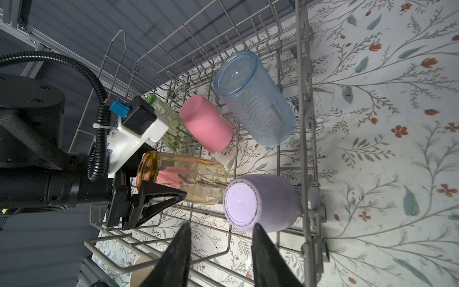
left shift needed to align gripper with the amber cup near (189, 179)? yes
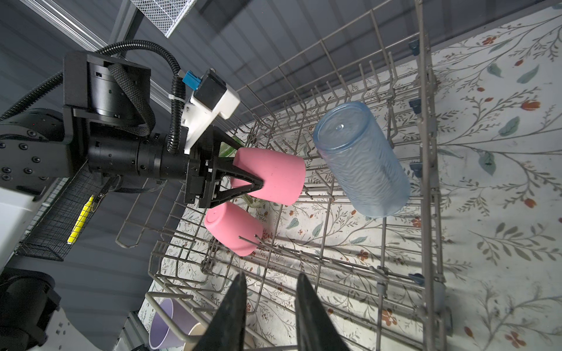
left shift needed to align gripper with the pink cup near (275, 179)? no
